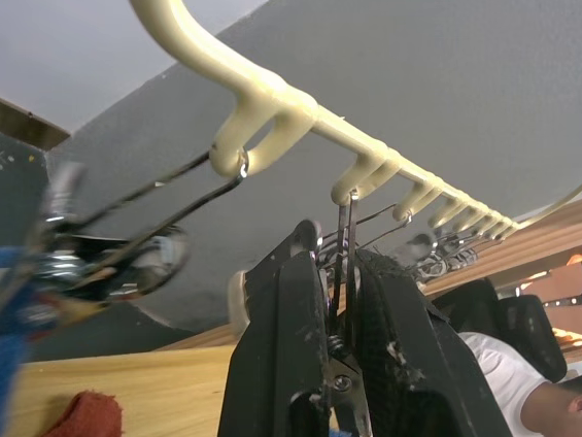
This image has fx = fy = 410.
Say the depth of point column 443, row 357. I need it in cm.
Close to 6.1 cm.
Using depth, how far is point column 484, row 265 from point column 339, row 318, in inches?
The distance is about 15.4 in.
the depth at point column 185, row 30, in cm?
Looks like 7.0 cm.
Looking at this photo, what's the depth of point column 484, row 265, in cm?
Somewhere near 42.6 cm.
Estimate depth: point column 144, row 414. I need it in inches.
11.7 in from the camera.
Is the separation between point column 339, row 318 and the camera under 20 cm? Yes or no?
Yes
